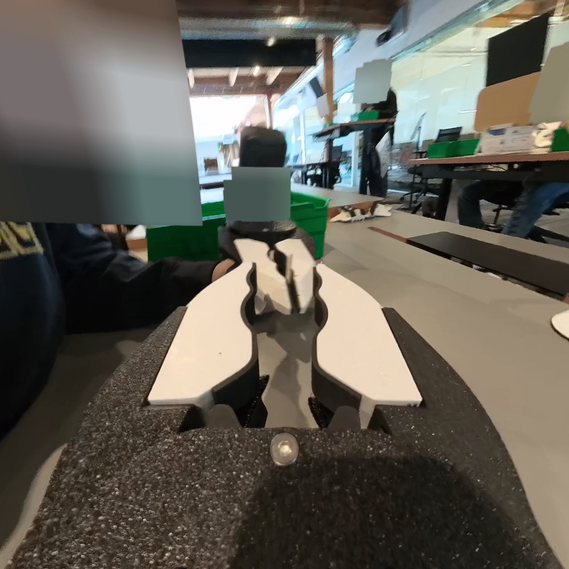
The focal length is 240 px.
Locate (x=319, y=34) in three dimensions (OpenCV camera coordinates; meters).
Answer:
(0.576, -4.094, 3.914)

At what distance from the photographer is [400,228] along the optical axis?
1.820 ft

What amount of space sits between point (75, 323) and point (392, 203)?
2.484 ft

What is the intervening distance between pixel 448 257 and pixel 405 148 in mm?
5430

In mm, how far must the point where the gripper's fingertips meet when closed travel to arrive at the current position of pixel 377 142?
3561

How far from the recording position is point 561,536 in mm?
110

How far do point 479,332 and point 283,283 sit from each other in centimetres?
20.8

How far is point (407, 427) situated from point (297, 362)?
171 mm

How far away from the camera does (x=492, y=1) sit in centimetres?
304.5

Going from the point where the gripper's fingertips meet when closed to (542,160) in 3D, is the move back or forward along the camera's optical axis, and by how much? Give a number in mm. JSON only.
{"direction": "forward", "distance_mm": 1075}

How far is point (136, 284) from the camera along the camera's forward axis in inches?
10.83

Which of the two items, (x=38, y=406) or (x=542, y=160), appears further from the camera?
(x=542, y=160)

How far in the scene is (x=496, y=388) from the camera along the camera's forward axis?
0.179 meters

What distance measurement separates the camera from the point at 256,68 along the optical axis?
169.86 inches

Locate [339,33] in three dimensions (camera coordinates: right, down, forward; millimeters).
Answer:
(921, -4181, 3979)

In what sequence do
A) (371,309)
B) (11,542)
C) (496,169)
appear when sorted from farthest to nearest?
(496,169) > (11,542) > (371,309)

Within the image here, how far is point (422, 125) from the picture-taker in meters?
4.211

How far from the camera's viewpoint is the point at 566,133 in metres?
1.160

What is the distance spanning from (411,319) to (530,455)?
0.446 ft

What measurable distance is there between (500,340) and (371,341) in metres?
0.225

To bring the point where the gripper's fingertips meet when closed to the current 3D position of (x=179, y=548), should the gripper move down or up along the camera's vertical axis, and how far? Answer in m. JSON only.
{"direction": "down", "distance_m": 0.051}

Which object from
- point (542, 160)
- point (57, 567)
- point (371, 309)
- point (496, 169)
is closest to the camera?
point (57, 567)

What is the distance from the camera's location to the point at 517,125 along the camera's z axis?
1.393 metres

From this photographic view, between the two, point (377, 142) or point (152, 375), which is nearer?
point (152, 375)

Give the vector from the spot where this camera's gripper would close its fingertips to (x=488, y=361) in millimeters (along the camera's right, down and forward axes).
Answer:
(171, 75, 58)

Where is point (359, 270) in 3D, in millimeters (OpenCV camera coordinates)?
(119, -22, 381)

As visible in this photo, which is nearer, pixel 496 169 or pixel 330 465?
pixel 330 465
